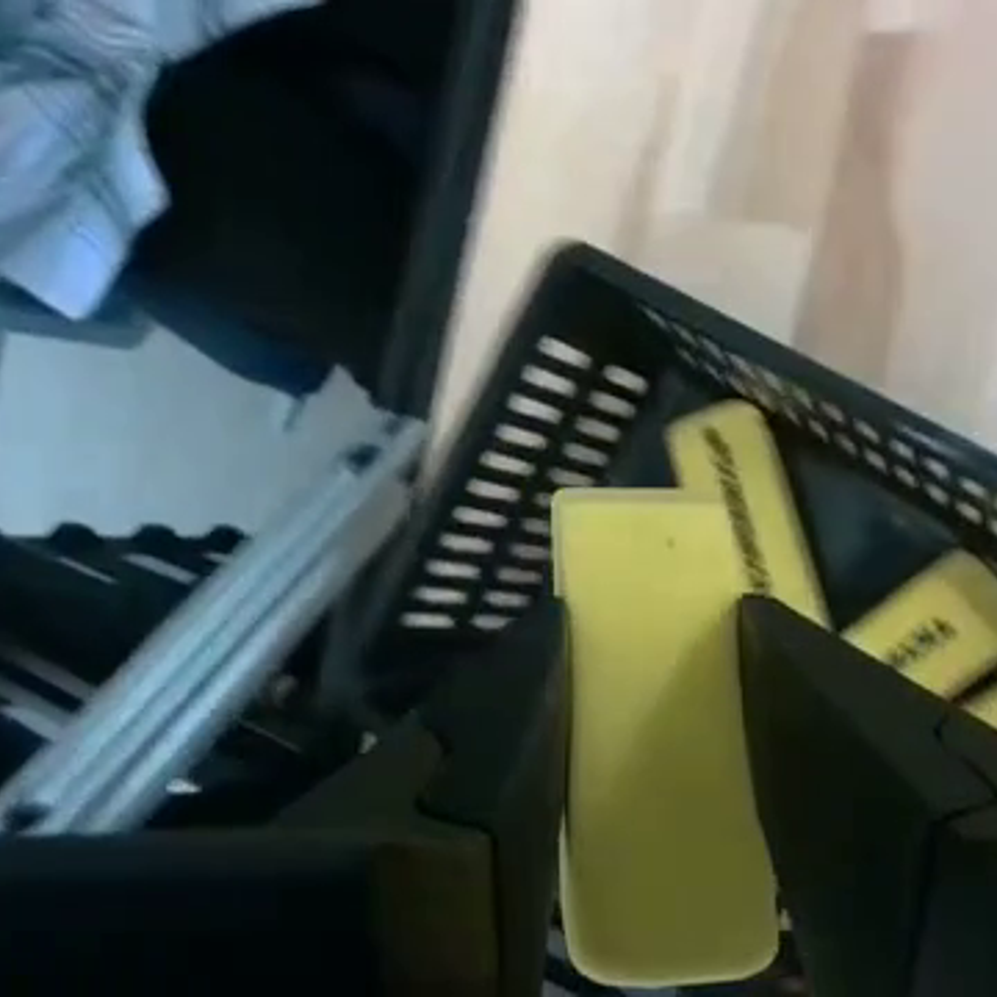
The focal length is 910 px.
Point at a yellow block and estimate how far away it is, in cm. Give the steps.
Location: (948, 627)
Endpoints: (907, 586), (976, 679)
Size in pixels = √((976 - 907)² + (679 - 586)²) = 116 px
True size ≈ 2.3 cm
Distance from the camera = focal length × true size / size in pixels = 910 × 2.3 / 116 = 18.0 cm
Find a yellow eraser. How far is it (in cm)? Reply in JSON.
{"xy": [671, 895], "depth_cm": 9.7}
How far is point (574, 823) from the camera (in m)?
0.097
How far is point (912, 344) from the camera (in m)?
0.202
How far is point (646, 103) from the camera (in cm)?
23.4
